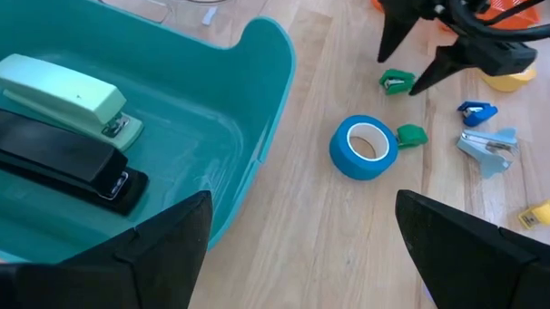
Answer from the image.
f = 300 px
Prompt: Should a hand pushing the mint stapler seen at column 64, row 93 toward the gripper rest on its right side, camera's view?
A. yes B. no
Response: B

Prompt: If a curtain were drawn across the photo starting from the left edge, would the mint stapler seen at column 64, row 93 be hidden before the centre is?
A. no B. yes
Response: B

